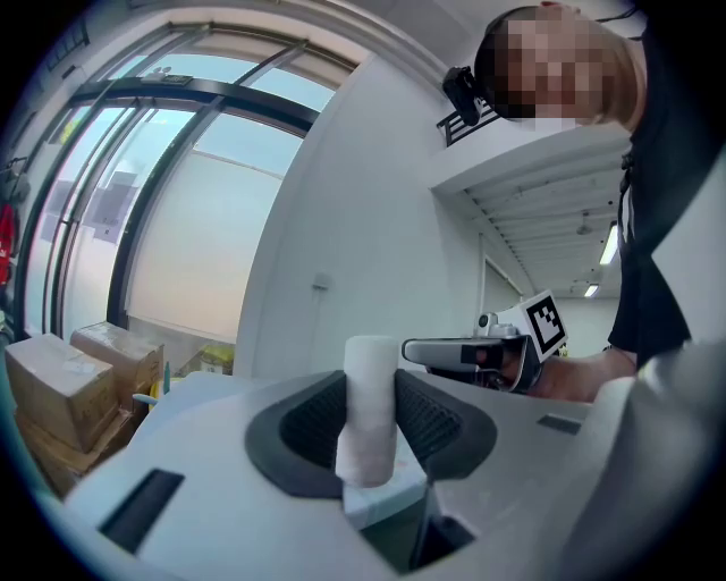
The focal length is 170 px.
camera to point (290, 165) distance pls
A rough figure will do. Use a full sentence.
Point (290, 165) sits 0.80 m from the camera.
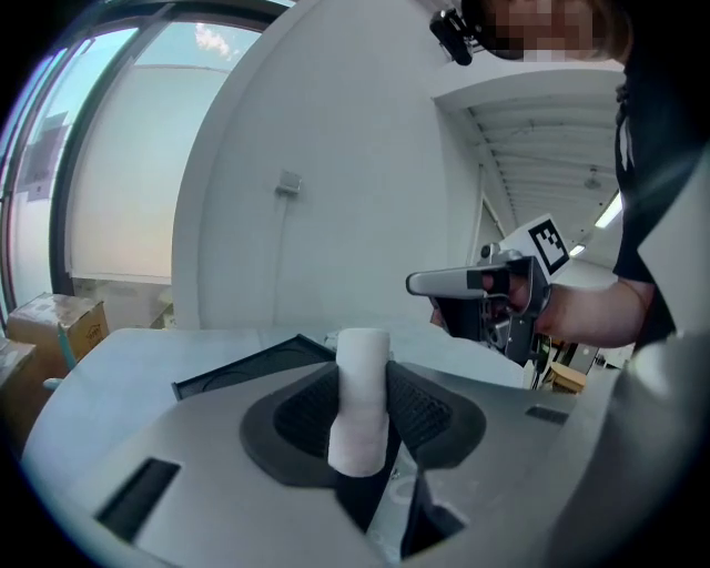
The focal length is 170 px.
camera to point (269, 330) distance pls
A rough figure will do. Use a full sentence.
Point (269, 330) sits 0.46 m from the camera.
